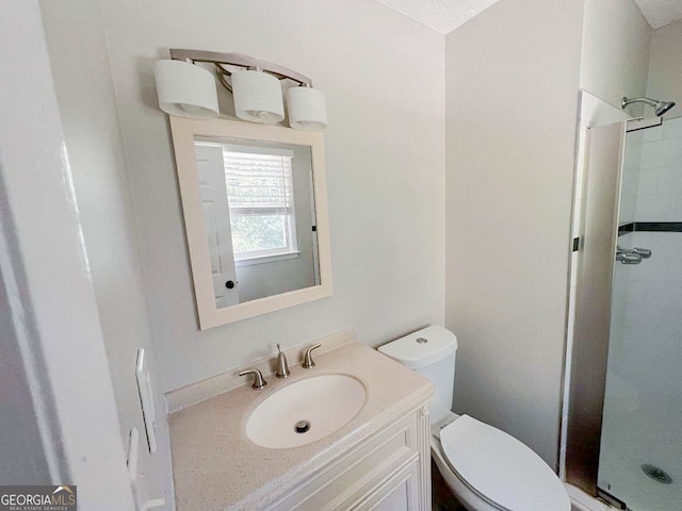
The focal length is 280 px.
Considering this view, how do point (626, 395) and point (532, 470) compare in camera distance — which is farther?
point (626, 395)

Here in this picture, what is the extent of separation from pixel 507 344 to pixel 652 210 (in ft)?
3.65

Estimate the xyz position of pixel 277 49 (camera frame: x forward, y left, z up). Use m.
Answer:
(1.02, 0.23, 0.76)

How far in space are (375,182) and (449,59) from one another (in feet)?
2.77

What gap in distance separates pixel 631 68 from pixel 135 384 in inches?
94.4

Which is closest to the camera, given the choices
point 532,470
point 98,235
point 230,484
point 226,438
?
point 98,235

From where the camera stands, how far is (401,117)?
137cm

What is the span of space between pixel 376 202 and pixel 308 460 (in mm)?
1032

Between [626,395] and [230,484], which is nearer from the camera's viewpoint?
[230,484]

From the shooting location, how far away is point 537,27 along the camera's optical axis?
1168 millimetres

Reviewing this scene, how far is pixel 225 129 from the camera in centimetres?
93

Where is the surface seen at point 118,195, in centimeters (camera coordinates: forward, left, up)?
(55, 44, 12)

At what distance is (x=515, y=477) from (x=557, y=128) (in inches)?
55.4

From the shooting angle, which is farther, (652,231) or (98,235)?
(652,231)

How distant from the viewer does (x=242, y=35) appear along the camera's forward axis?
3.12 ft

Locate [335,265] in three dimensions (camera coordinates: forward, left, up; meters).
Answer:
(1.24, 0.03, -0.05)

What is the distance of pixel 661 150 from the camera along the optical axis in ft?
4.70

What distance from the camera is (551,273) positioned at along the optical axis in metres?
1.25

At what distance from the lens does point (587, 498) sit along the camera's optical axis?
130cm

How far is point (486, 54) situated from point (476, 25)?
16 centimetres

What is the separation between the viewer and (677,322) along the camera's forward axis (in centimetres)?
147

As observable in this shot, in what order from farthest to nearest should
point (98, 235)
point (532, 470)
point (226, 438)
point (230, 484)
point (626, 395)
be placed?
point (626, 395)
point (532, 470)
point (226, 438)
point (230, 484)
point (98, 235)

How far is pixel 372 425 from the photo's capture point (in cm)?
81
